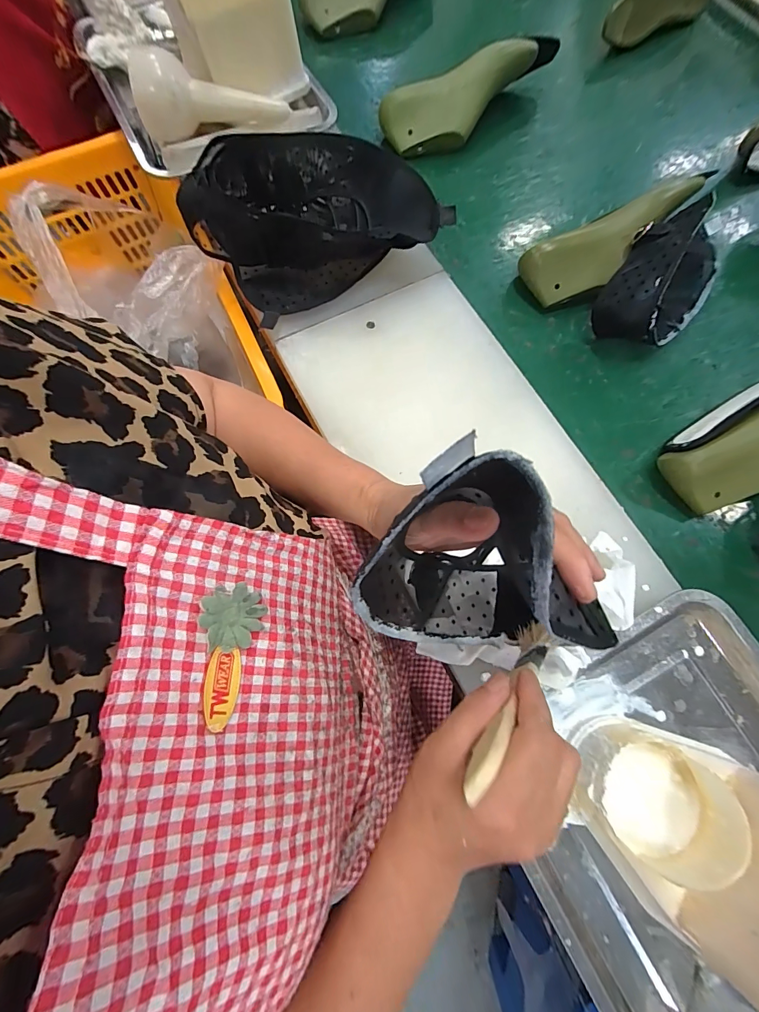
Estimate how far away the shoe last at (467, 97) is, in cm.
62.7
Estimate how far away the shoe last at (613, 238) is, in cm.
54.2
